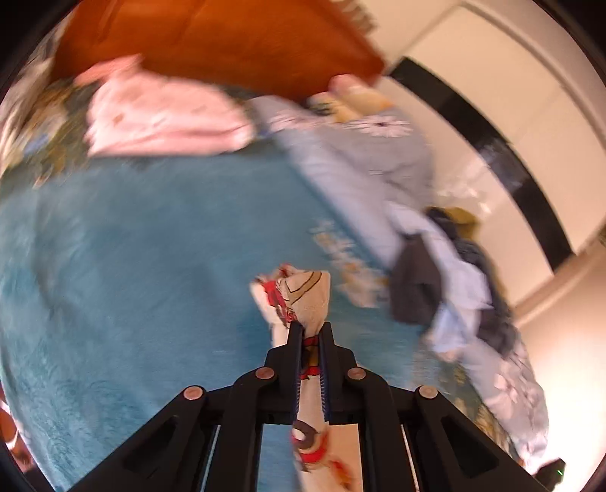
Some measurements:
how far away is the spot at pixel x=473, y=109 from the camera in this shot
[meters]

1.076 meters.

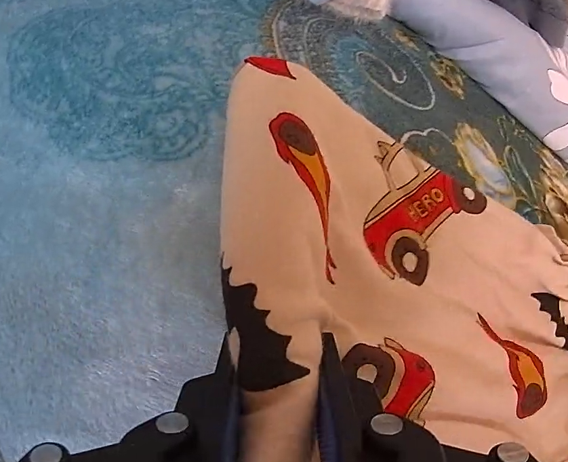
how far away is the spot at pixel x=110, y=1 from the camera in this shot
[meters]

0.200 meters.

